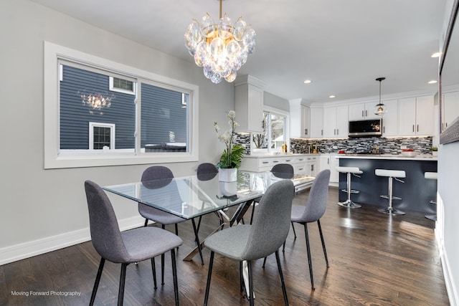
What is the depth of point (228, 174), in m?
2.271
